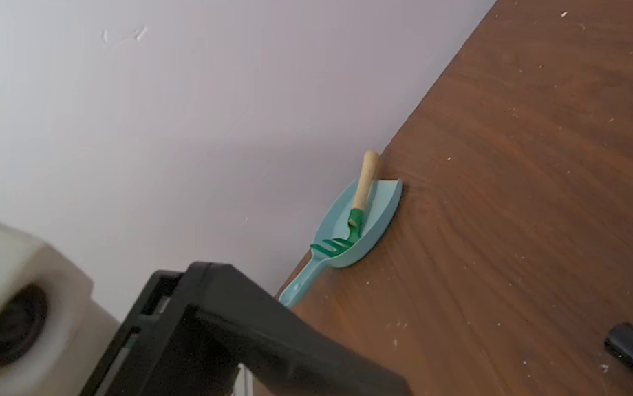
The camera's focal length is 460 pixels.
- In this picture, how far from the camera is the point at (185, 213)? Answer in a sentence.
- In camera coordinates, the point at (185, 213) has a depth of 70.0 cm.
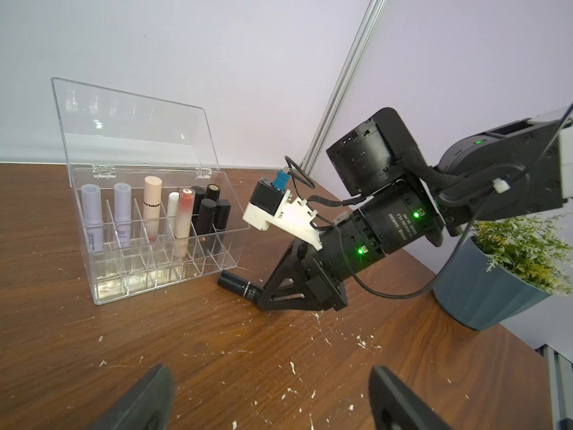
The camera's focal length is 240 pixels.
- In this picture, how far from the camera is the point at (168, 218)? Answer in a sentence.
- In camera coordinates, the point at (168, 218) has a depth of 30.5 cm.
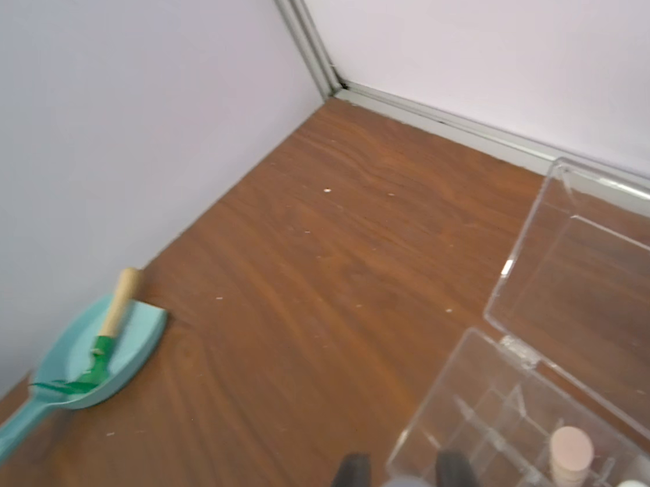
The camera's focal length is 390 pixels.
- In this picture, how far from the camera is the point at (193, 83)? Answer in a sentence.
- In camera coordinates, the point at (193, 83) has a depth of 57.2 cm.
